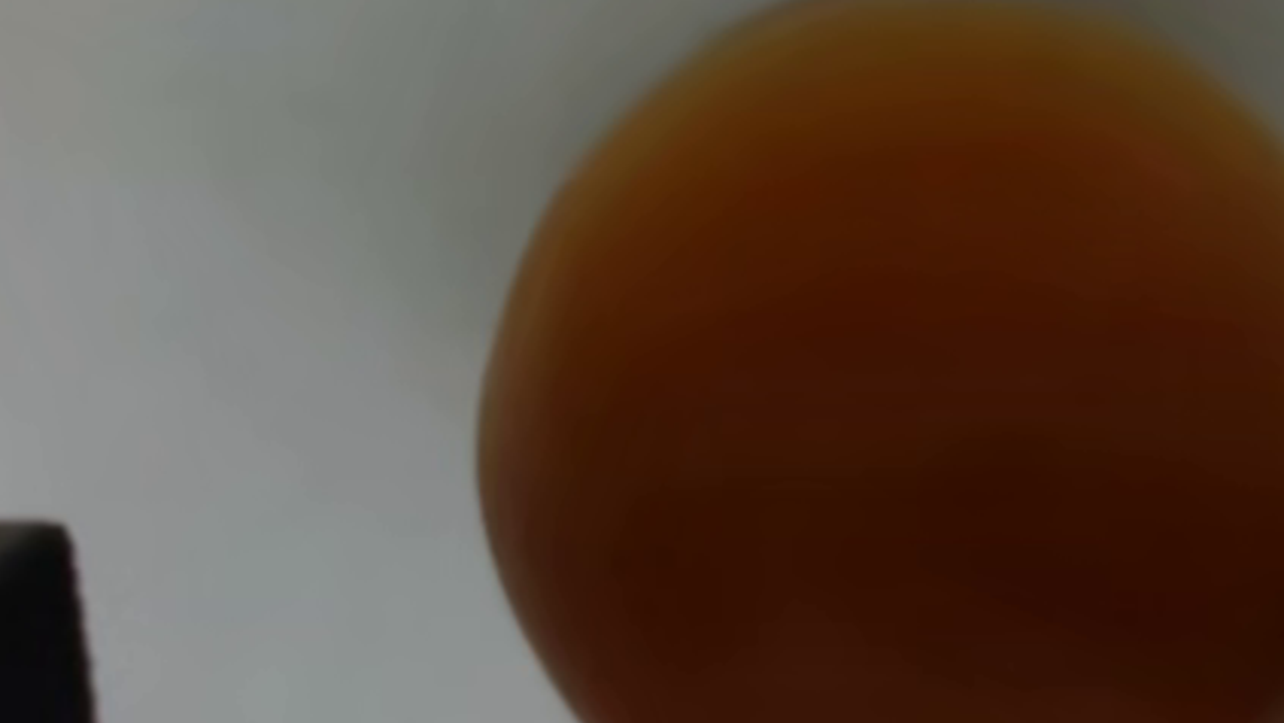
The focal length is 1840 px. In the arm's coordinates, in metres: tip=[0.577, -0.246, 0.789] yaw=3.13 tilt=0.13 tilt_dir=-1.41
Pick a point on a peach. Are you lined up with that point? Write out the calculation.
Peach: at (945, 420)
Going straight down, the gripper lands at: (759, 464)
Error right in the picture ≈ 0.013 m
Error up in the picture ≈ 0.004 m
Picture right, in the arm's axes = (cos(yaw), sin(yaw)) = (cos(3.13), sin(3.13)) = (-1.000, 0.012)
Picture up, in the arm's axes = (-sin(yaw), cos(yaw)) = (-0.012, -1.000)
Move = error right · picture right + error up · picture up = 0.013 · (-1.000, 0.012) + 0.004 · (-0.012, -1.000) = (-0.013, -0.004) m
Goal = tip + move = (0.577, -0.246) + (-0.013, -0.004) = (0.564, -0.250) m
Length of the move = √((-0.013)² + (-0.004)²) = 0.014 m
Lined up (within 0.02 m)? 0.014 < 0.02, so yes
